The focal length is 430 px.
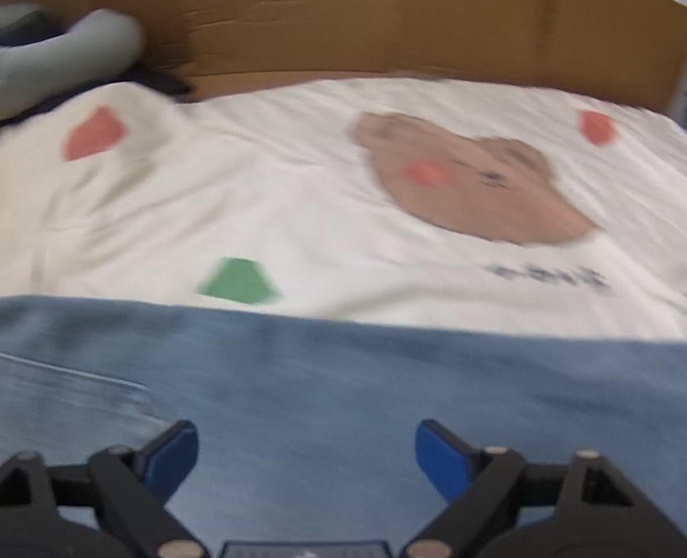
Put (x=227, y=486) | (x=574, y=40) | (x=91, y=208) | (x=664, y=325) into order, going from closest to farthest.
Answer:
(x=227, y=486) → (x=664, y=325) → (x=91, y=208) → (x=574, y=40)

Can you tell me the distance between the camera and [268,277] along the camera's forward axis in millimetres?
282

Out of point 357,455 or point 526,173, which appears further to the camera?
point 526,173

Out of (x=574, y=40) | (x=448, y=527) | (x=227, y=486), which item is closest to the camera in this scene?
(x=448, y=527)

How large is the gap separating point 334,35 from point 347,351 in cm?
47.7

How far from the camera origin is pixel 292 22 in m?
0.506

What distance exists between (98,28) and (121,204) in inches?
10.75

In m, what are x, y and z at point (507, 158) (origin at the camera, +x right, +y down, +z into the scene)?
(0.158, -0.118, 0.371)

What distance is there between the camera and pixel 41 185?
1.028ft

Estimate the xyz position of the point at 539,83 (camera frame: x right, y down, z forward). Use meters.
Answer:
(0.279, -0.280, 0.502)

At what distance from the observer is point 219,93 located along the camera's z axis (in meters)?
0.508

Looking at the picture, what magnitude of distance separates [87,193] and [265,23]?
1.188 ft

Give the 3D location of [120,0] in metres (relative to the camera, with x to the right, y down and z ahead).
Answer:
(-0.306, -0.420, 0.449)

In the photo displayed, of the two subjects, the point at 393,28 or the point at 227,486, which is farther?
the point at 393,28

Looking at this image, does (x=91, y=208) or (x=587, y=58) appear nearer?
(x=91, y=208)

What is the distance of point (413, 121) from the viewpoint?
407mm

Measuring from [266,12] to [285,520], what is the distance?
1.940 feet

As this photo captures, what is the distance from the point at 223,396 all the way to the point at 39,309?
128mm

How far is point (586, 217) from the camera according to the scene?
1.063 ft

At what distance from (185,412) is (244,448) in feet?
0.121

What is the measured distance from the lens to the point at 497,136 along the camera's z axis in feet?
1.306

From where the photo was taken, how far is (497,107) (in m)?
0.442

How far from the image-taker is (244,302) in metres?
0.269
